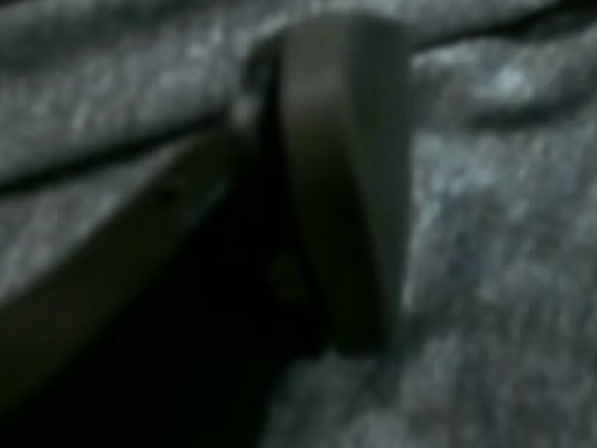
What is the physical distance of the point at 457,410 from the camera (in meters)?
0.146

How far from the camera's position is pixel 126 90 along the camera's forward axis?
160 mm

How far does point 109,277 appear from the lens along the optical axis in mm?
76

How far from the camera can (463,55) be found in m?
0.154

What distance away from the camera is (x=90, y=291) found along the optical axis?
0.075 meters

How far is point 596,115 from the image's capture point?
0.490 feet

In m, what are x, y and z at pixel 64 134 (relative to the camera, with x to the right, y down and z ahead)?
(-0.039, -0.017, 0.160)

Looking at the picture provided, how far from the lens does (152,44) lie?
160mm

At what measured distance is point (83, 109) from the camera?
16.0cm

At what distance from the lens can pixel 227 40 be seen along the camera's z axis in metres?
0.159
